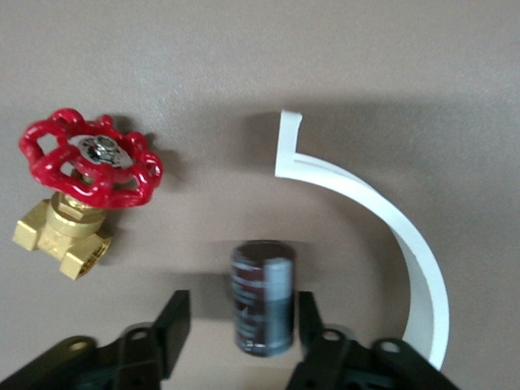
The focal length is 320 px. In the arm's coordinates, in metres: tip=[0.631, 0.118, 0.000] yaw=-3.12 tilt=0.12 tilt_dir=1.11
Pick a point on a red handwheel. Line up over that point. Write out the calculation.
Red handwheel: pixel (82, 187)
Spot straight below the gripper: (242, 317)
Gap right in the image ~ -0.048 m
Gap up in the image ~ 0.076 m
Image right, in the arm's axes = (cos(yaw), sin(yaw)) = (cos(-3.12), sin(-3.12)) = (-1.000, -0.022)
Image up, in the arm's axes = (-sin(yaw), cos(yaw)) = (0.022, -1.000)
Move = gap right * image right + gap up * image up = -0.048 * (-1.000, -0.022) + 0.076 * (0.022, -1.000) = (0.050, -0.075) m
New position = tip + move = (0.631, 0.118) + (0.050, -0.075) = (0.681, 0.043) m
Length of the move = sqrt(0.050**2 + (-0.075)**2) = 0.090 m
Lined up before the move (within 0.02 m)? 0.090 >= 0.02, so no
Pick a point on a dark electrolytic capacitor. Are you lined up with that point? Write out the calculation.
Dark electrolytic capacitor: pixel (262, 296)
Spot straight below the gripper: (242, 317)
Gap right in the image ~ 0.013 m
Gap up in the image ~ 0.024 m
Image right, in the arm's axes = (cos(yaw), sin(yaw)) = (cos(-3.12), sin(-3.12)) = (-1.000, -0.022)
Image up, in the arm's axes = (-sin(yaw), cos(yaw)) = (0.022, -1.000)
Move = gap right * image right + gap up * image up = 0.013 * (-1.000, -0.022) + 0.024 * (0.022, -1.000) = (-0.012, -0.024) m
New position = tip + move = (0.631, 0.118) + (-0.012, -0.024) = (0.619, 0.094) m
Length of the move = sqrt((-0.012)**2 + (-0.024)**2) = 0.027 m
Lined up (within 0.02 m)? 0.027 >= 0.02, so no
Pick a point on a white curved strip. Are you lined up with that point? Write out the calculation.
White curved strip: pixel (390, 219)
Spot straight below the gripper: (242, 317)
Gap right in the image ~ 0.065 m
Gap up in the image ~ 0.058 m
Image right, in the arm's axes = (cos(yaw), sin(yaw)) = (cos(-3.12), sin(-3.12)) = (-1.000, -0.022)
Image up, in the arm's axes = (-sin(yaw), cos(yaw)) = (0.022, -1.000)
Move = gap right * image right + gap up * image up = 0.065 * (-1.000, -0.022) + 0.058 * (0.022, -1.000) = (-0.064, -0.059) m
New position = tip + move = (0.631, 0.118) + (-0.064, -0.059) = (0.567, 0.059) m
Length of the move = sqrt((-0.064)**2 + (-0.059)**2) = 0.087 m
Lined up (within 0.02 m)? 0.087 >= 0.02, so no
